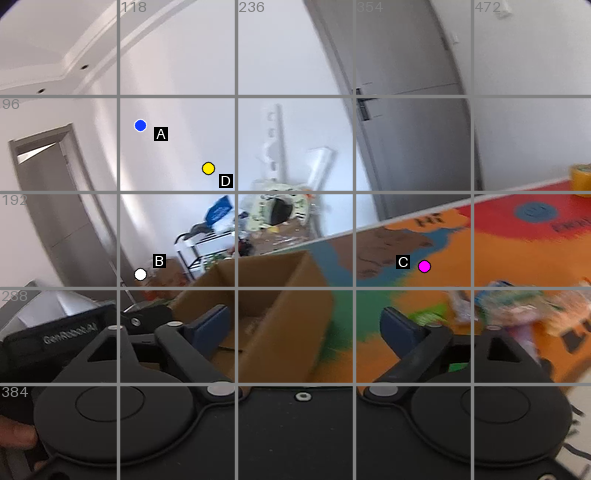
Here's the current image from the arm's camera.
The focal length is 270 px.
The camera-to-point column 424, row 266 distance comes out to thirty-nine centimetres.
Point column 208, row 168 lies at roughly two hundred seven centimetres from the camera.
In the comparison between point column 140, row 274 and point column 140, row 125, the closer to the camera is point column 140, row 125.
